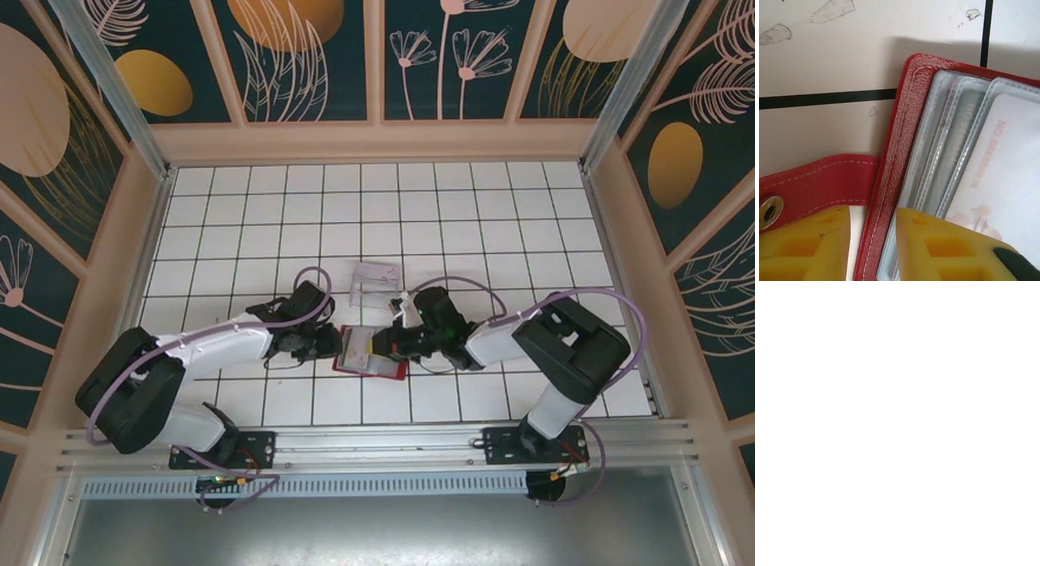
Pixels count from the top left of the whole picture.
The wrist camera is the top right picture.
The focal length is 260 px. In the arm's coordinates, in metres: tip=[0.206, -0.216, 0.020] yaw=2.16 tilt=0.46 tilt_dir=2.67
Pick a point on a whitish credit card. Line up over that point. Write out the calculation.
Whitish credit card: pixel (1032, 176)
Spot straight below the gripper: (861, 203)
Offset right in the image ≈ 0.062 m
Offset up in the image ≈ 0.012 m
Image right, in the arm's axes = (cos(yaw), sin(yaw)) = (cos(2.16), sin(2.16)) = (-0.556, 0.831)
Image up, in the arm's axes = (-sin(yaw), cos(yaw)) = (-0.831, -0.556)
Move = offset right × image right + offset up × image up = 0.062 × (-0.556, 0.831) + 0.012 × (-0.831, -0.556) = (-0.044, 0.045) m
Goal = tip + move = (0.206, -0.216) + (-0.044, 0.045) = (0.162, -0.171) m
Length of the move = √((-0.044)² + 0.045²) = 0.063 m
Lined up already (within 0.02 m)? 0.063 ≥ 0.02, so no
